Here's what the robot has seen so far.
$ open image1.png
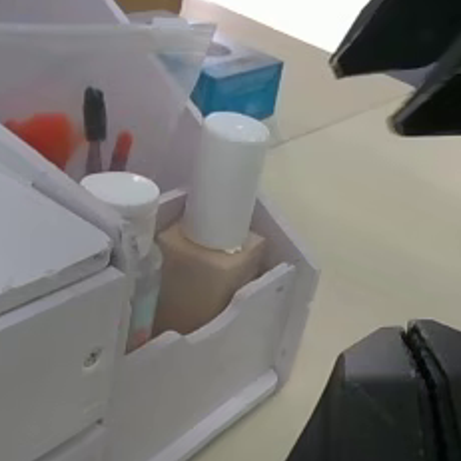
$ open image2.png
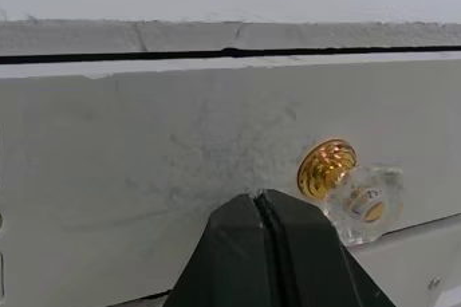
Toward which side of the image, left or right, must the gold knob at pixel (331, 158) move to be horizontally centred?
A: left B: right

A

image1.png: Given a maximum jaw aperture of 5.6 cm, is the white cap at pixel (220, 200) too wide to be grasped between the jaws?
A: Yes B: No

B

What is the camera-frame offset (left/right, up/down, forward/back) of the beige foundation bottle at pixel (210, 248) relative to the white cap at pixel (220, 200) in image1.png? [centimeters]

left: 0.5 cm, down: 1.7 cm, forward: 0.9 cm

